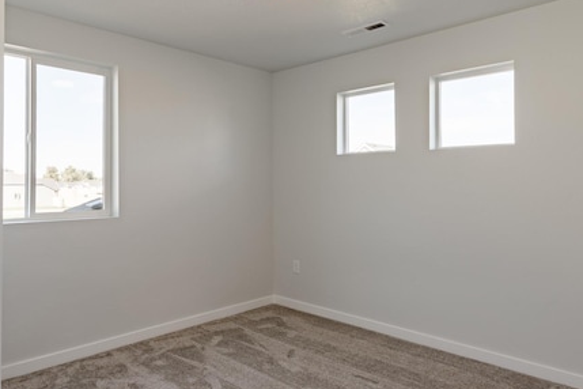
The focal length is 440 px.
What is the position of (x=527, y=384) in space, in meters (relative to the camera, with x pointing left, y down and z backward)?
(-1.48, 1.19, -3.06)

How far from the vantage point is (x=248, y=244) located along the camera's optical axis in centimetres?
453

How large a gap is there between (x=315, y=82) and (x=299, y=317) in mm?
2268

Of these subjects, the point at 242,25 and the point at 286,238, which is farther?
the point at 286,238

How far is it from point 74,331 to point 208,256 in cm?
133

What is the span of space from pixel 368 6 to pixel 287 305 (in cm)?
299

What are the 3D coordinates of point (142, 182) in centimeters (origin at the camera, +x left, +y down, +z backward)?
(124, -10, -358)

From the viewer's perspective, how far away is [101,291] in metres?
3.33

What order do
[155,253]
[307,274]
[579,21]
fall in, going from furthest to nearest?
[307,274], [155,253], [579,21]

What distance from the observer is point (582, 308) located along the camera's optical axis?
3.03 metres

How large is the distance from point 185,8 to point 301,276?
2790mm

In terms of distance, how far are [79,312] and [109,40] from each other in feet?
6.85

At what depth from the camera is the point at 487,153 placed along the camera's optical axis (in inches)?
132

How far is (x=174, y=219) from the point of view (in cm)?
384

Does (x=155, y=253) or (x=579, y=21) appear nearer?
(x=579, y=21)

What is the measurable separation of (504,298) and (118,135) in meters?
3.08

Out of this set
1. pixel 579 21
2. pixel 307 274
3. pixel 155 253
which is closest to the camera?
pixel 579 21

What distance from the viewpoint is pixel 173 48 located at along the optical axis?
3759 millimetres

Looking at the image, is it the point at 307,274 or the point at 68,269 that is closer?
the point at 68,269

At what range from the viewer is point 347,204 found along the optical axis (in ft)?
13.7

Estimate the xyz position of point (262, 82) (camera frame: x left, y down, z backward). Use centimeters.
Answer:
(31, -119, -464)

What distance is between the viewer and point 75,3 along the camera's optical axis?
2.74 m

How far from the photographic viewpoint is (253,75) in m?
4.53
